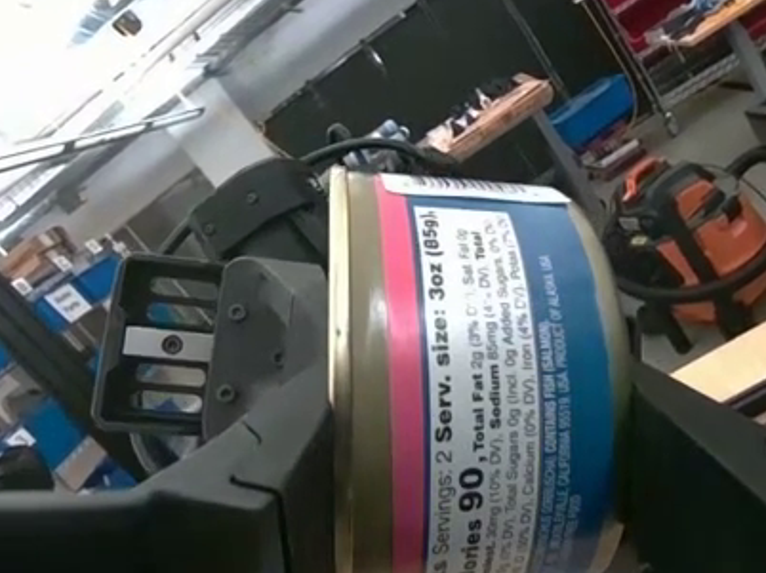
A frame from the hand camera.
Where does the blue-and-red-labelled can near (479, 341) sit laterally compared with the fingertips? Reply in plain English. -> Centering the tool tip on the blue-and-red-labelled can near (479, 341) calls for a sideways translation of 4 mm to the left.
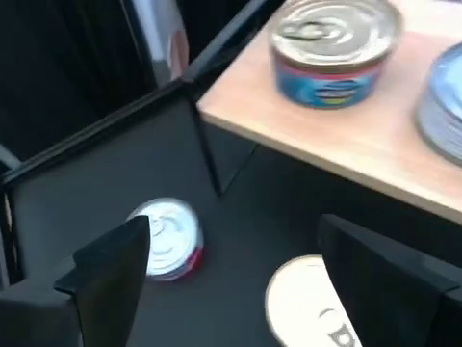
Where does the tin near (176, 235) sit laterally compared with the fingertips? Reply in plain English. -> Centering the tool tip on the tin near (176, 235) calls for a sideways translation of 37 mm to the left.
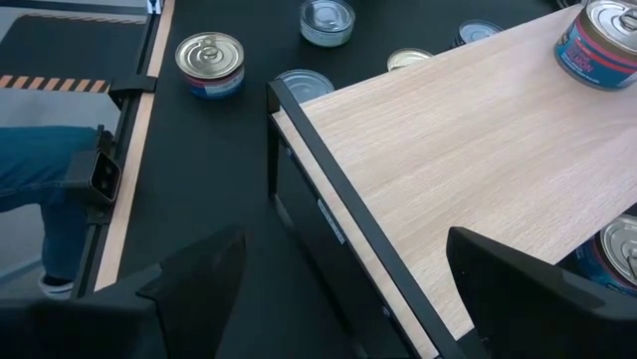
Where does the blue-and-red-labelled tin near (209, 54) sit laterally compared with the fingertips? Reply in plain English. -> Centering the tool tip on the blue-and-red-labelled tin near (209, 54) calls for a sideways translation of 156 mm to the left.
